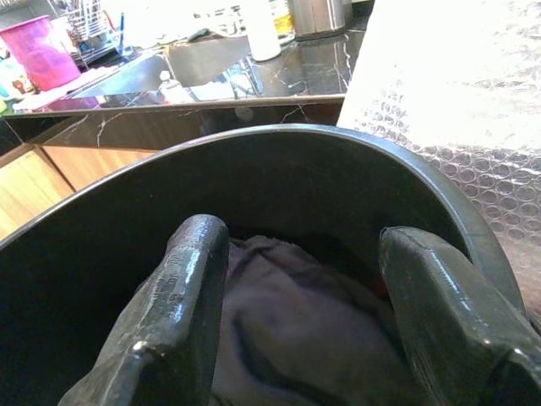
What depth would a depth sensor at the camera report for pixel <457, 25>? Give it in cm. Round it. That's 18 centimeters.
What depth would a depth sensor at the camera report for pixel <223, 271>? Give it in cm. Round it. That's 9 centimeters.
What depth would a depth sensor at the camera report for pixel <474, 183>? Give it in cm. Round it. That's 18 centimeters.
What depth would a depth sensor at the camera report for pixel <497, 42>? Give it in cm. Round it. That's 17 centimeters.
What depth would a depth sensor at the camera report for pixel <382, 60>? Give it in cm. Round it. That's 22 centimeters.
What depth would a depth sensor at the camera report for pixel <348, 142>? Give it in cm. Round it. That's 20 centimeters.
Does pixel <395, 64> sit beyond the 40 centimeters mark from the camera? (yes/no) no
